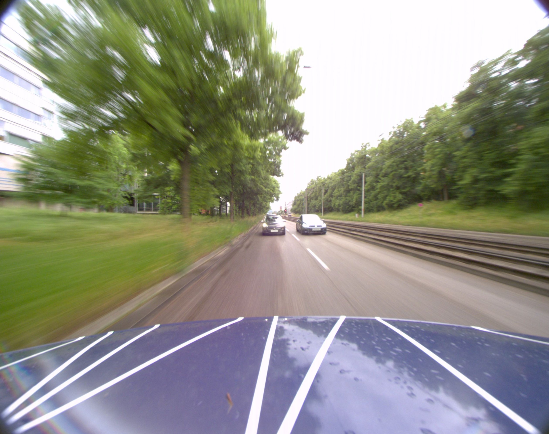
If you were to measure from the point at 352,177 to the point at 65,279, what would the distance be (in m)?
53.2

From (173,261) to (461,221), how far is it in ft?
88.9

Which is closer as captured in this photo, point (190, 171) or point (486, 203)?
point (190, 171)

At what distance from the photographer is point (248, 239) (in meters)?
13.3

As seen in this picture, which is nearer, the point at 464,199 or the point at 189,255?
the point at 189,255

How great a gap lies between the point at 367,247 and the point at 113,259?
9.00 metres

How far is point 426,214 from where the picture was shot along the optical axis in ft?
88.0

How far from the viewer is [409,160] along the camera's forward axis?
33916mm

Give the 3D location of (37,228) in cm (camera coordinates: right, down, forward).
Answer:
(-1123, 55, 950)

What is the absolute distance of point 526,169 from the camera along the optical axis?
619 inches

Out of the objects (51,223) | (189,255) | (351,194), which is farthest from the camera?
(351,194)

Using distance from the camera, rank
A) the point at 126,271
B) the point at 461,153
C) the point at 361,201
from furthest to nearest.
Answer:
1. the point at 361,201
2. the point at 461,153
3. the point at 126,271

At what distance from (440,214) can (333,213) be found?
134 ft

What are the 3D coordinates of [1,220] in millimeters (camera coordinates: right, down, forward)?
(-13725, 187, 10127)

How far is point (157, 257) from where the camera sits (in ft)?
14.9

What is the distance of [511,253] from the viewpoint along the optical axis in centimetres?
772

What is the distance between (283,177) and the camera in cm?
1821

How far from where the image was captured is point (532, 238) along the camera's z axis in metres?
14.1

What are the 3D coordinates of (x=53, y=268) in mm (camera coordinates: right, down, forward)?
(-3220, 750, 2925)

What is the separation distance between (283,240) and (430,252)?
23.8 ft

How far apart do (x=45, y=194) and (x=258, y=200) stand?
93.7ft

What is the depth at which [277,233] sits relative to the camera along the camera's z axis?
13907 mm

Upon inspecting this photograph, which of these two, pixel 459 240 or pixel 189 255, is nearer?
pixel 189 255
